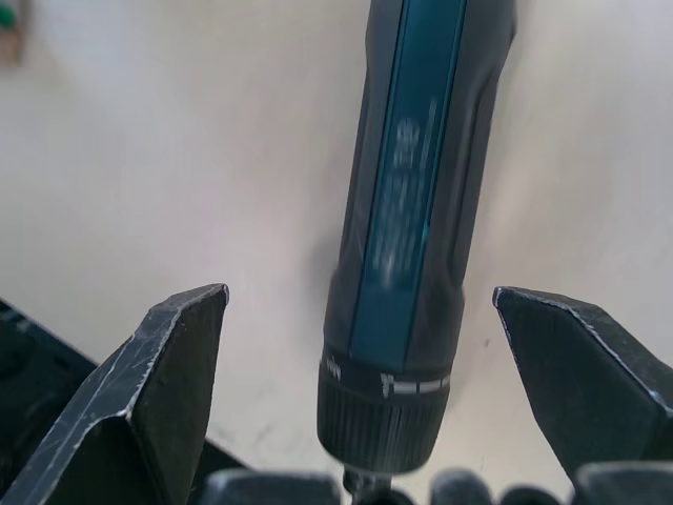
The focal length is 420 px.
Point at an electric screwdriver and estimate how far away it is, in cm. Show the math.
Pixel: (435, 52)
Opposite edges: (344, 225), (469, 243)
Size in the image = sqrt((469 - 344)^2 + (243 - 225)^2) = 126 px
Actual size ≈ 3.2 cm
Depth = focal length * actual size / size in the image = 420 * 3.2 / 126 = 10.7 cm
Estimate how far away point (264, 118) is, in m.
0.14
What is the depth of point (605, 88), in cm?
11.9
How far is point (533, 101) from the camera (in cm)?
12.2
